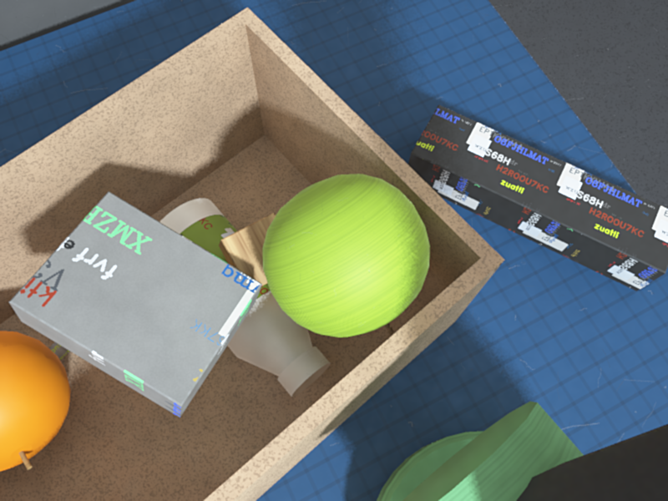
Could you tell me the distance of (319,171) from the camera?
0.404 meters

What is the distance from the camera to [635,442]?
6.98 inches

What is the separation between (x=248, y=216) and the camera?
428 millimetres

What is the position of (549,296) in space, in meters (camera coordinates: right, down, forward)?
(0.146, 0.031, 0.413)

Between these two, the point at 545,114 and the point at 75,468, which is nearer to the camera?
the point at 75,468

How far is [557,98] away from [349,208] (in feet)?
0.920

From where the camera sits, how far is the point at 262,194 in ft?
1.424

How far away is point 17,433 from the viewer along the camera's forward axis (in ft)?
1.022

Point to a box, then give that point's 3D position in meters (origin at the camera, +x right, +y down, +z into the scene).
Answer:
[544, 199], at (0.136, -0.033, 0.395)

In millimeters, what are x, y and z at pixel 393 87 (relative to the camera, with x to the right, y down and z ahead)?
(46, -126, 471)

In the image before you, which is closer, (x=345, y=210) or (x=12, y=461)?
(x=345, y=210)

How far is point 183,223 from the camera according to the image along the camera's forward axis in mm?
371

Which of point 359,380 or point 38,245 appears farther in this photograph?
point 38,245

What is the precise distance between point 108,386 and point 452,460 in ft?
0.714

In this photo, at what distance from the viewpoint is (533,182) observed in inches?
15.73

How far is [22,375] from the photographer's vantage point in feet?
1.034

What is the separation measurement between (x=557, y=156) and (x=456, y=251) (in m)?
0.187

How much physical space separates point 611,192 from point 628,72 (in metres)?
1.007
